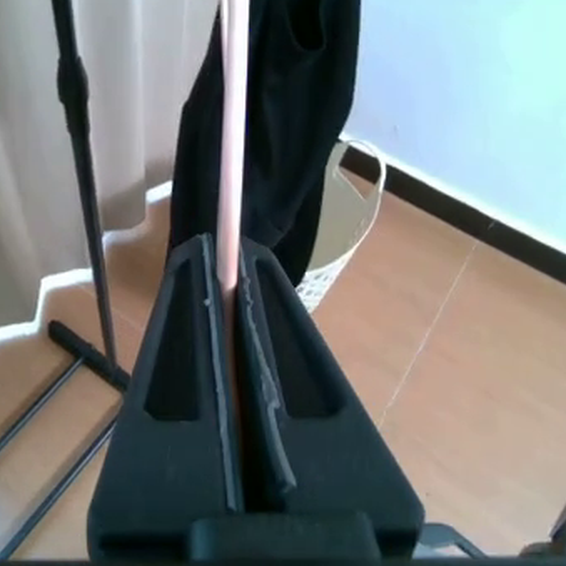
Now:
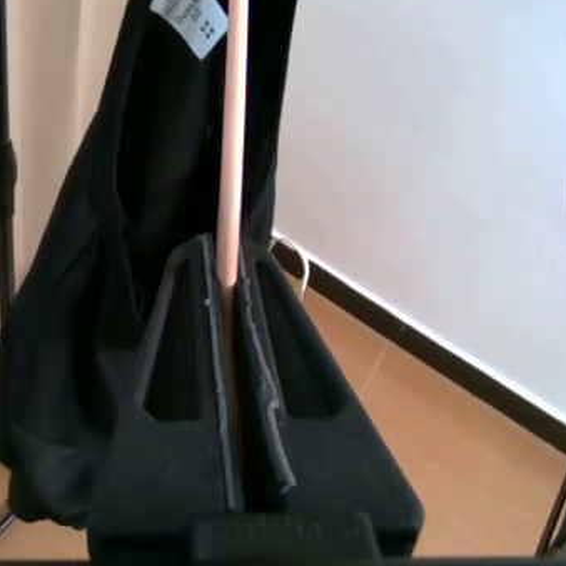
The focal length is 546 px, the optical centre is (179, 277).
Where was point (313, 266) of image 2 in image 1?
[390, 169]
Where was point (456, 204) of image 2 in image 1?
[548, 81]
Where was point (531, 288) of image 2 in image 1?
out of view
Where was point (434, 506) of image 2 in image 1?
[529, 399]
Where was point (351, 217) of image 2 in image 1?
[429, 111]
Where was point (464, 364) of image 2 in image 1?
[560, 256]
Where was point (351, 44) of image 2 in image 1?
out of view
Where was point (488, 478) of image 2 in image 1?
out of view
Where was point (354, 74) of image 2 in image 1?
out of view
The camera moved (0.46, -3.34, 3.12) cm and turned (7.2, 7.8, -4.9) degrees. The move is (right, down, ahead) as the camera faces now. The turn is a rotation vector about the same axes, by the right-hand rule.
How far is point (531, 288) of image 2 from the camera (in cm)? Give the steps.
Same point in image 1: out of view, so can't triangulate
Depth ≈ 127.2 cm
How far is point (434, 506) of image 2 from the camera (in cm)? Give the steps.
Same point in image 1: (529, 399)
Lens distortion: small
With the camera's turn undone = (529, 399) rotated by (-7.2, -7.8, 4.9) degrees = (429, 487)
Disparity in y = 487 − 506 = -19 px
Pixels from centre = 487 − 277 = 210 px
Depth = (focal length × move down − pixels from centre × move ahead) / disparity = (546 × (-3.34) − 210 × 3.12) / (-19) = (-1823.64 − 655.2) / (-19) = -2478.84 / (-19) = 130.5 cm
